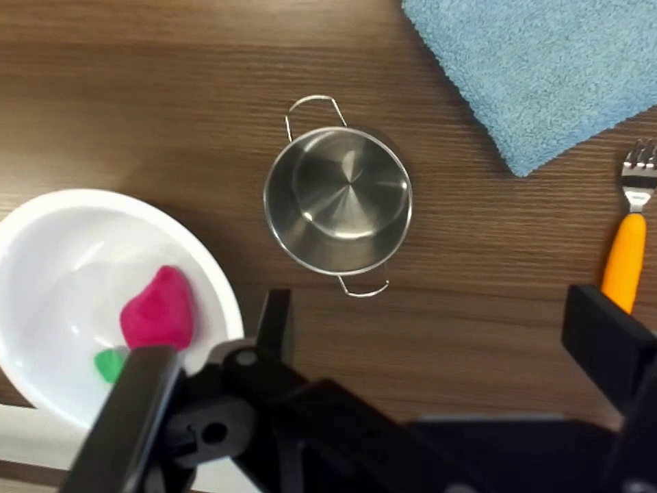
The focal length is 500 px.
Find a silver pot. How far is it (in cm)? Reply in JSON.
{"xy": [338, 200], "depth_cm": 38.2}
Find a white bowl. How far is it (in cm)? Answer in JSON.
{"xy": [44, 295], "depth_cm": 43.5}
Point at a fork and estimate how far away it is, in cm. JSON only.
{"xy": [632, 240], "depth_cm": 34.5}
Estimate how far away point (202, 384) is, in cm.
11.1
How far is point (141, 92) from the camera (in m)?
0.384
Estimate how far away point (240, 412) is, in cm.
11.0
